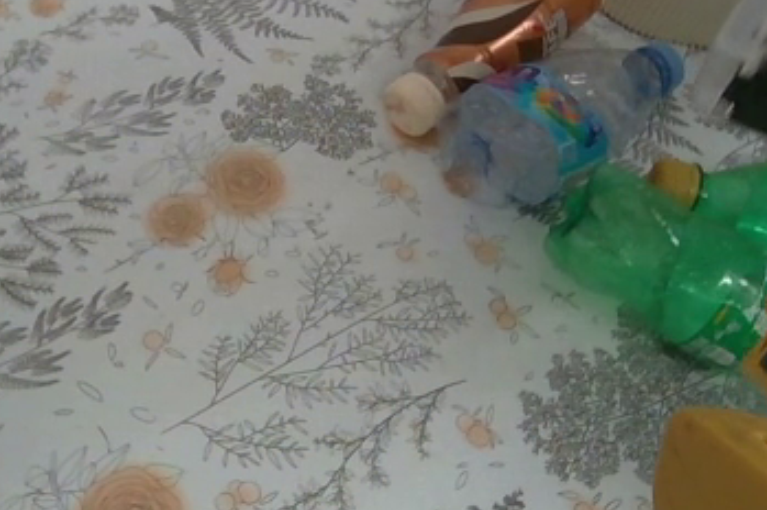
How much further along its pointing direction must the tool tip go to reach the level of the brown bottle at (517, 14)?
39.4cm
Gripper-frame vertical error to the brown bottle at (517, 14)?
down by 7.2cm
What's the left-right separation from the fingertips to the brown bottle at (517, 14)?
right by 12.7cm
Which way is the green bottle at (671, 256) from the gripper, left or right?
right
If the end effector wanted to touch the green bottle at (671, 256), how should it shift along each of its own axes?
right by 17.5cm, down by 14.5cm, forward by 26.3cm
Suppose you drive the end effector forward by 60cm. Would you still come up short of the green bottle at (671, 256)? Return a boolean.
false
